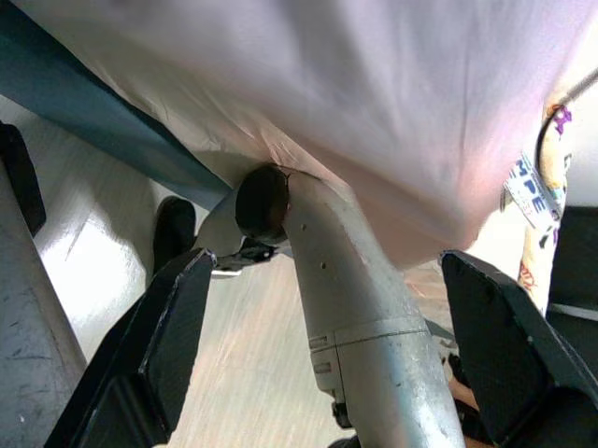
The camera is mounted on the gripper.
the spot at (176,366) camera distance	8 centimetres
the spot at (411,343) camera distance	23 centimetres
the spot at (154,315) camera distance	8 centimetres
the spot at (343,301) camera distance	25 centimetres
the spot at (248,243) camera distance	41 centimetres
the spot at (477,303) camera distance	9 centimetres
